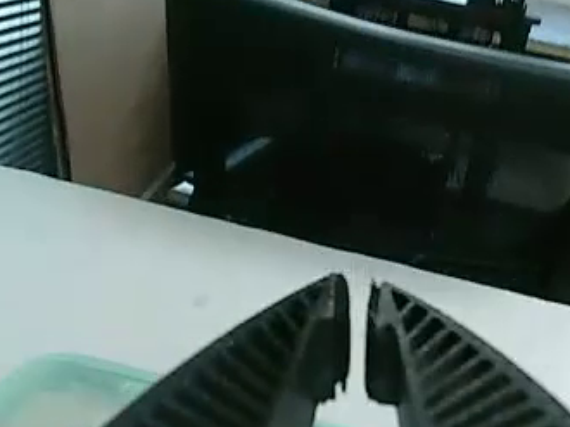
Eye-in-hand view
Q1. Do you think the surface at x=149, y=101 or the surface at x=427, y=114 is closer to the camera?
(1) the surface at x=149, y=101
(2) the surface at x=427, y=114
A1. 2

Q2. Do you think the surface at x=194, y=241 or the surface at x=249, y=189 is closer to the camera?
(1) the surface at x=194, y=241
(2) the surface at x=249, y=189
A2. 1

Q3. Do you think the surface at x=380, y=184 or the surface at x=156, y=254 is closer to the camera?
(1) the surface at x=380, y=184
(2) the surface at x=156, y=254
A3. 2

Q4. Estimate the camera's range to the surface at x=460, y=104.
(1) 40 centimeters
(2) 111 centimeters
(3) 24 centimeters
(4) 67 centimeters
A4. 4

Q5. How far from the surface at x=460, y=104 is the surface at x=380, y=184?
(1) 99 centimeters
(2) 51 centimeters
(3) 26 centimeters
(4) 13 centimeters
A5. 4

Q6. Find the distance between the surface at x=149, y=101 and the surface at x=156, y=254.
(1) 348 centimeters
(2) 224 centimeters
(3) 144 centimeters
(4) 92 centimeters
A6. 4

